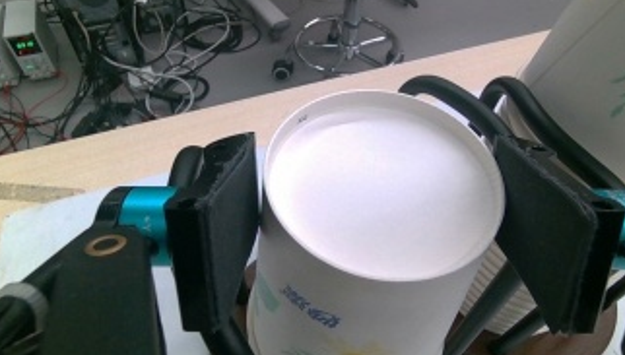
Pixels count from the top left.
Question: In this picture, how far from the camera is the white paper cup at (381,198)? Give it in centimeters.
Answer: Approx. 9 cm.

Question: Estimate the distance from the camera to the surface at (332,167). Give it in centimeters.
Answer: Approx. 9 cm.

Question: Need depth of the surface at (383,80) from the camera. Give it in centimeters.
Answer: Approx. 37 cm.

